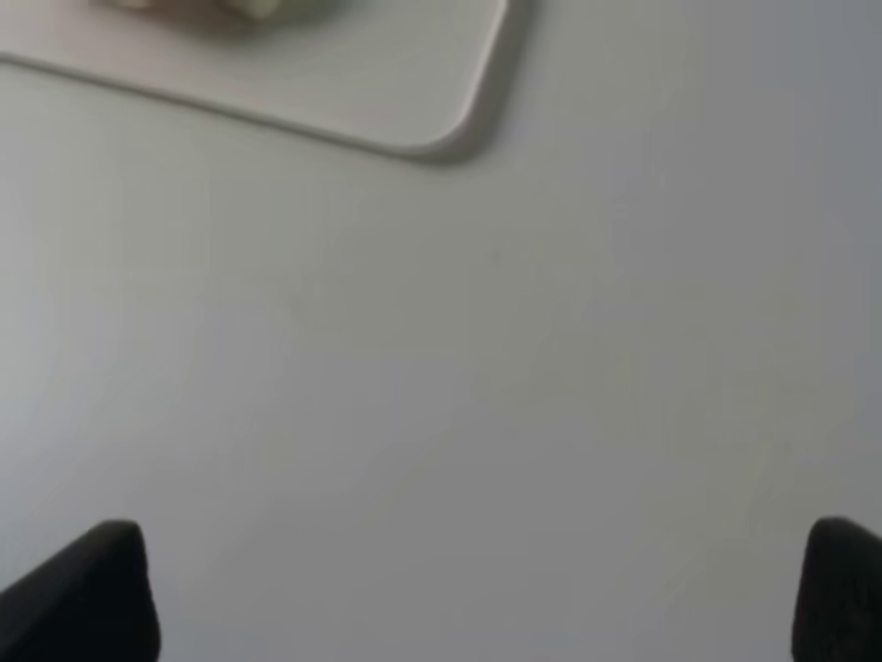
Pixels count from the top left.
The approach-axis offset between the TCP and the tray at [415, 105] is 37.7 cm.
The alignment correction needed for the tray in the tool frame is 0.7 cm left and 1.1 cm up.
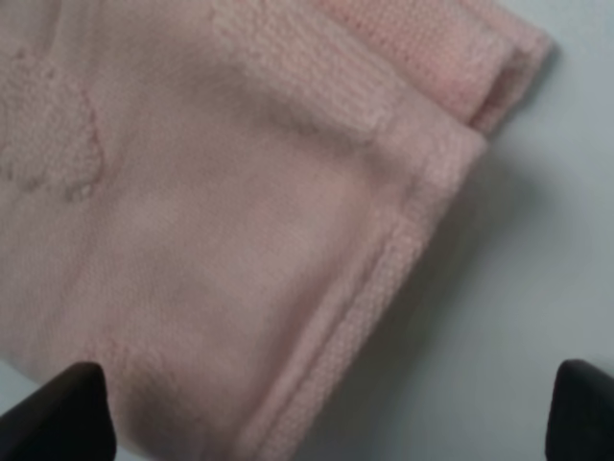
The approach-axis offset between the TCP and the pink towel at [221, 221] is 1.3 cm.
The alignment correction needed for the pink towel at [221, 221] in the tool frame is 2.0 cm left and 2.9 cm up.
